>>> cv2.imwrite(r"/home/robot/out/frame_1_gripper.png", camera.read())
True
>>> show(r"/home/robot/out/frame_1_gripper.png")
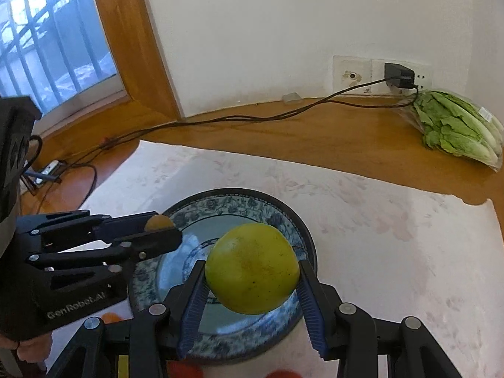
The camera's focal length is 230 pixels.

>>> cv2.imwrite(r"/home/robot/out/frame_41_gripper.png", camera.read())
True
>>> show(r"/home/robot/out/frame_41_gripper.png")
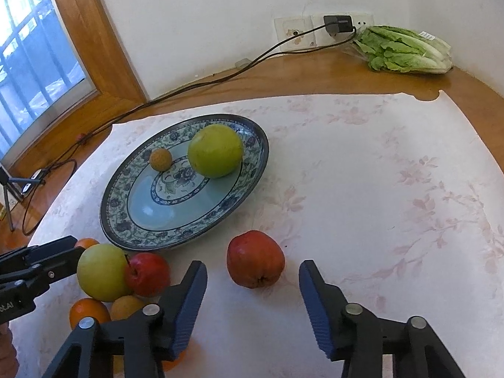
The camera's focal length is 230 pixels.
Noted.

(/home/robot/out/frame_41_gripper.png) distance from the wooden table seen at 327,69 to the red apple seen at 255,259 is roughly 15 inches
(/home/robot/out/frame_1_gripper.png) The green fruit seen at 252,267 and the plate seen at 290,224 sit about 5 inches from each other.
